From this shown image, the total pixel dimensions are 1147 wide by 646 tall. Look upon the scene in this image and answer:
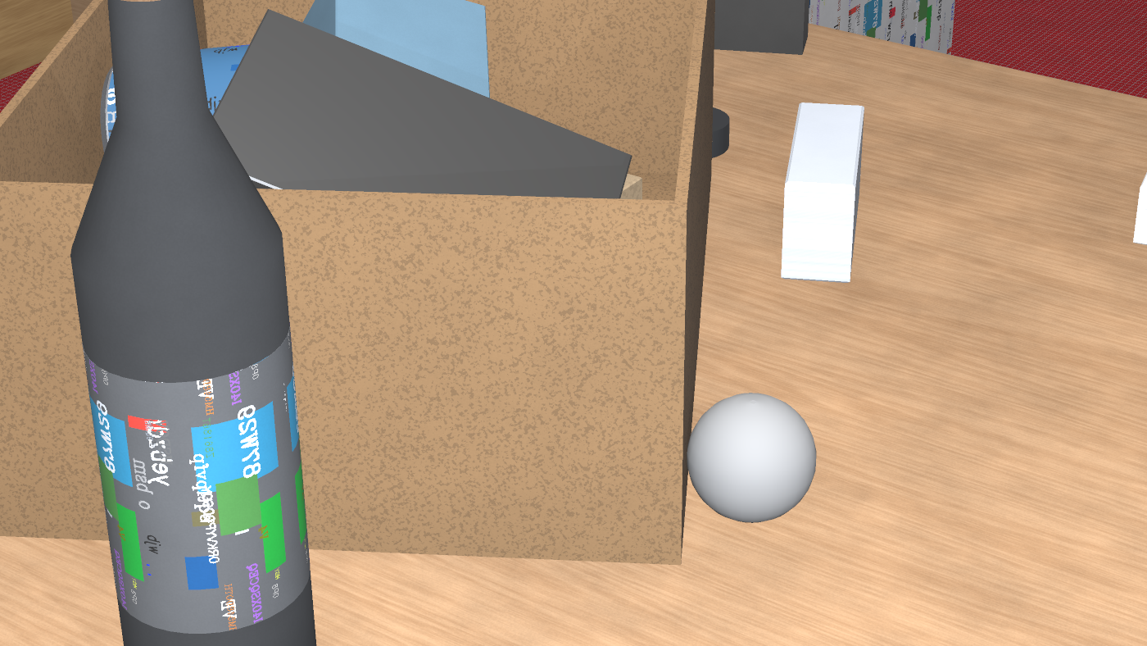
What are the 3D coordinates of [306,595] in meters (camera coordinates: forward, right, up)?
(0.846, -0.105, -0.107)

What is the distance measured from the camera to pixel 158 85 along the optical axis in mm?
734

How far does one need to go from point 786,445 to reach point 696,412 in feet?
0.39

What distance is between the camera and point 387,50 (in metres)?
1.11

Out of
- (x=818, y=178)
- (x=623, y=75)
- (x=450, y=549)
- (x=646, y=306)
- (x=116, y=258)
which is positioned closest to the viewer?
(x=116, y=258)

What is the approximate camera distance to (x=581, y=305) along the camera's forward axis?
86.6cm

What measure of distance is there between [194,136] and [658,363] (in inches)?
8.87

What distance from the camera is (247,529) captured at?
0.80m

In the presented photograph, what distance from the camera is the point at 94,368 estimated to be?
0.78 metres

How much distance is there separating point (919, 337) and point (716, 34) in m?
0.41

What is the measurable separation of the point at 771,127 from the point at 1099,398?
35.7 centimetres

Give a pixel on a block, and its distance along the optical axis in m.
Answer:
(822, 193), 1.126 m

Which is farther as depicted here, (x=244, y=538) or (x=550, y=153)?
(x=550, y=153)

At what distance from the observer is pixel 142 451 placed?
780 millimetres

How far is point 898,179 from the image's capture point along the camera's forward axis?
1265mm

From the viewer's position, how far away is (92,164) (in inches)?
41.19

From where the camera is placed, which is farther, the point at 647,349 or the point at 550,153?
the point at 550,153

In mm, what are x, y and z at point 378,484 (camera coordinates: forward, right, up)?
(916, -83, -69)
